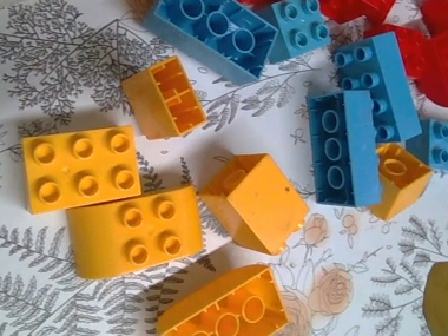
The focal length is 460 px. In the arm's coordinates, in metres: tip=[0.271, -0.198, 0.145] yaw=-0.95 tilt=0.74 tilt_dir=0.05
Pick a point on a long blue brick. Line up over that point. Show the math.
Long blue brick: pixel (209, 22)
Spot straight below the gripper: (77, 234)
Offset right in the picture: about 0.059 m
Offset up in the picture: about 0.099 m
Picture right, in the arm's axes = (cos(yaw), sin(yaw)) = (cos(-0.95), sin(-0.95)) = (0.582, -0.813)
Picture up, in the arm's axes = (-sin(yaw), cos(yaw)) = (0.813, 0.582)
Move = offset right * picture right + offset up * picture up = 0.059 * (0.582, -0.813) + 0.099 * (0.813, 0.582) = (0.115, 0.010) m
New position = tip + move = (0.271, -0.198) + (0.115, 0.010) = (0.386, -0.188) m
Distance to move = sqrt(0.115^2 + 0.010^2) = 0.115 m
Already lined up (within 0.02 m)? 0.115 >= 0.02, so no
